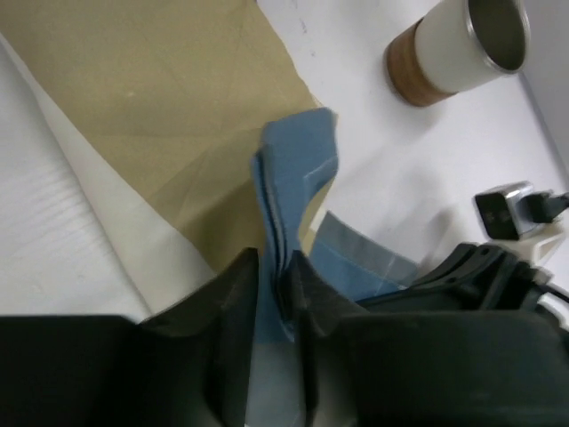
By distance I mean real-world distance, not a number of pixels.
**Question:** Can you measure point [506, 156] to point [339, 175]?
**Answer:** About 240mm

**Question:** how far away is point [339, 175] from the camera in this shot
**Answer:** About 267mm

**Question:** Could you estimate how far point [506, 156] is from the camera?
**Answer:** About 385mm

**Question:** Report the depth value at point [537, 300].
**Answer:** About 225mm

